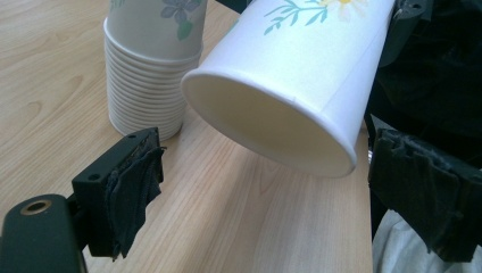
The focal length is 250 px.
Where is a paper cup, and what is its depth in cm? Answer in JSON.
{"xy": [279, 87], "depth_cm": 6.6}
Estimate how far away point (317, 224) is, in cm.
24.4
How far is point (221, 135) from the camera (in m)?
0.273
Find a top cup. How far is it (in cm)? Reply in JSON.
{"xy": [156, 26], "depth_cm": 15.4}
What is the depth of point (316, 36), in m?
0.074
